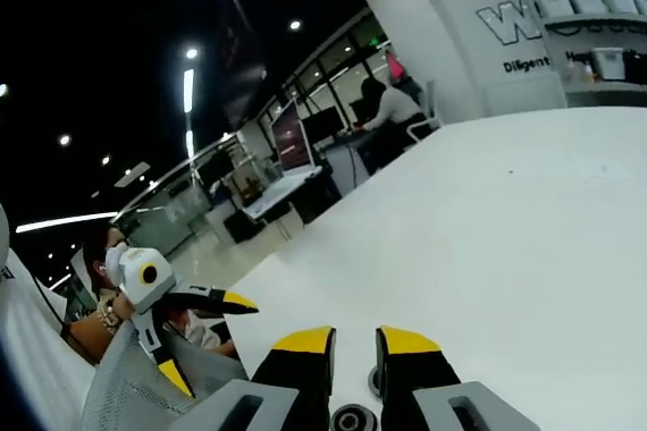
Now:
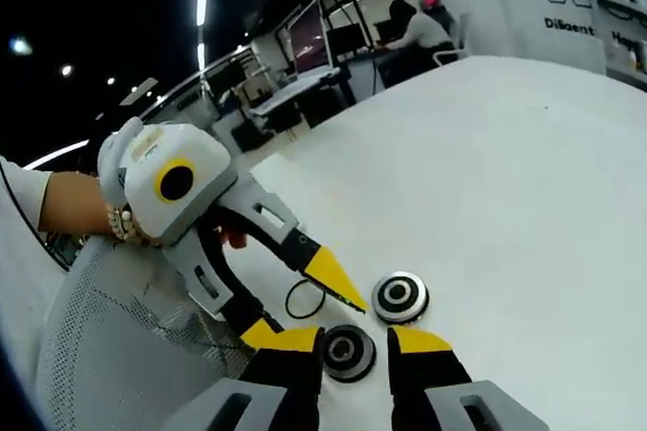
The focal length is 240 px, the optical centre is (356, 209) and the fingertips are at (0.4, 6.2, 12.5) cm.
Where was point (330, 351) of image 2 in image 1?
[340, 422]
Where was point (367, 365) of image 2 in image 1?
out of view
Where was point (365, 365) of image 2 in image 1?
out of view
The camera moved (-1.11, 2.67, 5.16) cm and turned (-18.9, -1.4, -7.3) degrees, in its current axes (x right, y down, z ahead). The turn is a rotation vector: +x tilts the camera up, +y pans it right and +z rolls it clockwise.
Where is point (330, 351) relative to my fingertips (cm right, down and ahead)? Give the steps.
Same point in image 1: (340, 422)
Lens distortion: too large to triangulate
Depth ≈ 14.7 cm
Right of the camera ≈ -1.8 cm
Down from the camera ≈ 9.9 cm
Offset = (right, down, depth) - fingertips = (-1.8, 9.9, 14.7) - (0.4, 6.2, 12.5) = (-2.2, 3.7, 2.2) cm
Would closing now pinch that exact spot? no
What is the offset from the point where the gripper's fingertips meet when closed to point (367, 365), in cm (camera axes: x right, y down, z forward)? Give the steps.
Same point in image 1: out of view, so can't triangulate
Depth ≈ 13.5 cm
Right of the camera ≈ 0.7 cm
Down from the camera ≈ 10.4 cm
Offset = (right, down, depth) - fingertips = (0.7, 10.4, 13.5) - (0.4, 6.2, 12.5) = (0.3, 4.2, 1.0) cm
Would closing now pinch that exact spot? no
